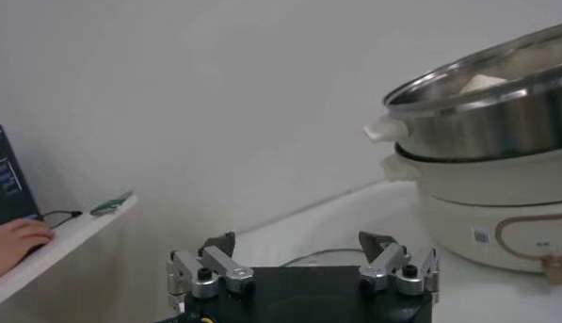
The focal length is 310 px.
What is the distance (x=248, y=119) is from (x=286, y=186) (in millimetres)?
188

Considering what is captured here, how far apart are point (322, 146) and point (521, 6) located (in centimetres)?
50.0

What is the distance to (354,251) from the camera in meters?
0.511

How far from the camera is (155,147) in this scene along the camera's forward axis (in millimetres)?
745

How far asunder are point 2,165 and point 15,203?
0.291 ft

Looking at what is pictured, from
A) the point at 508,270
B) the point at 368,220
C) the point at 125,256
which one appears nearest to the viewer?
the point at 508,270

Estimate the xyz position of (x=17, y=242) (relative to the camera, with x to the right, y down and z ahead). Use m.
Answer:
(-0.430, 0.132, 0.499)

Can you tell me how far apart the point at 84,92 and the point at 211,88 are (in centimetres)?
30.1

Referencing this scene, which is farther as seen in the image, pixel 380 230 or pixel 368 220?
pixel 368 220

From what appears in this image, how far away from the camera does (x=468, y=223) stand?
35.3 centimetres

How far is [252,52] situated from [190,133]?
0.775ft

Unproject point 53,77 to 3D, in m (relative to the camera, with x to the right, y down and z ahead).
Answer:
(-0.528, -0.194, 0.712)

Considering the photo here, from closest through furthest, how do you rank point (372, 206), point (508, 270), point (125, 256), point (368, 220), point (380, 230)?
point (508, 270) < point (380, 230) < point (368, 220) < point (372, 206) < point (125, 256)

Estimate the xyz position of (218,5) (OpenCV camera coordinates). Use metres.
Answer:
(-0.133, -0.335, 0.664)

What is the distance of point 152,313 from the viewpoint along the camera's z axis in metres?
0.870

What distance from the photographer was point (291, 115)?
2.347ft

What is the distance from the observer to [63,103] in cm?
72.7

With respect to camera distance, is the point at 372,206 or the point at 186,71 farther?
the point at 186,71

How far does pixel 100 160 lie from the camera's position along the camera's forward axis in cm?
75.8

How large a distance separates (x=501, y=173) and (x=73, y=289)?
1.035 m

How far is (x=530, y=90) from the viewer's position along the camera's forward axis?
26.7 cm

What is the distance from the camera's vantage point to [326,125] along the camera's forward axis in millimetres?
718

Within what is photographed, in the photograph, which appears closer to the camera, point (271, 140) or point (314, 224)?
point (314, 224)
